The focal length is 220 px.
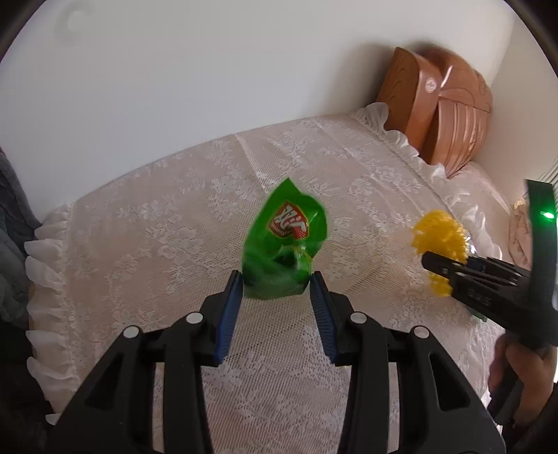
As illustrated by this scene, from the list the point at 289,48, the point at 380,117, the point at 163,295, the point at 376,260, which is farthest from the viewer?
the point at 380,117

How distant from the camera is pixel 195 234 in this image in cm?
22.4

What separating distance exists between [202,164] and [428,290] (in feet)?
1.134

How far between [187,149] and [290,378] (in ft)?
1.087

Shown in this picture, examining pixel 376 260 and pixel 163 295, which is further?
pixel 376 260

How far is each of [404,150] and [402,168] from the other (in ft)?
0.189

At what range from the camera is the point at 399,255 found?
0.228 m

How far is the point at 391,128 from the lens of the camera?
37.7 centimetres

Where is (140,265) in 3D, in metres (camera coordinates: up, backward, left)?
(-0.042, -0.197, 0.146)

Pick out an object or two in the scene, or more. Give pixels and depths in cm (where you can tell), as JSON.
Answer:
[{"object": "brown wooden headboard", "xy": [450, 105]}, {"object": "lace bedspread", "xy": [157, 227]}, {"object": "white wall", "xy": [174, 70], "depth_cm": 20.1}, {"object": "yellow foam", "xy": [439, 234], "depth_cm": 17.2}, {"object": "green snack bag", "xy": [284, 244], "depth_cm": 11.0}]

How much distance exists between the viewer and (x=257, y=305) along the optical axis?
0.621 ft

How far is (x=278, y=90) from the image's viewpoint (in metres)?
0.304

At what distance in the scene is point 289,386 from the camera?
0.151 m

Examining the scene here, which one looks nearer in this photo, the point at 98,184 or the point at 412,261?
the point at 412,261

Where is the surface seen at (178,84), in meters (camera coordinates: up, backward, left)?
(0.191, -0.221, 0.130)

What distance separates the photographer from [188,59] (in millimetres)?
199

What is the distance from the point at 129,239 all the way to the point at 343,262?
0.807 ft

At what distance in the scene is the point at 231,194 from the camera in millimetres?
257
